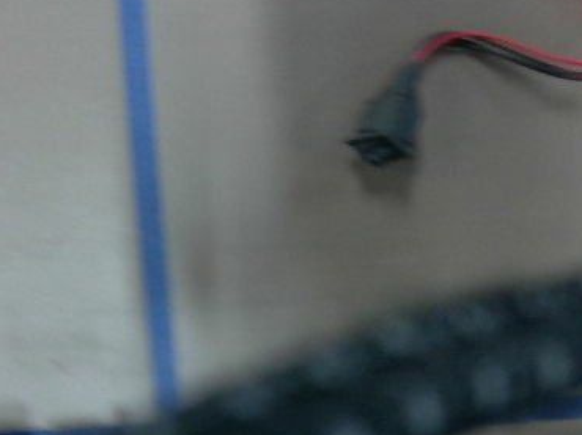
Q1. What's the depth of the surface at (154, 109) in this frame (centimeters)?
A1. 28.2

Q2. Guess how far the surface at (266, 5) is from the lens. I need it in centimeters.
A2. 28.6

Q3. The surface at (541, 421) and the surface at (154, 109): distance (centimeters)?
A3. 20.1

Q4. Any idea how far the surface at (266, 5) is from the surface at (372, 179) (centimeters)?
A4. 7.9

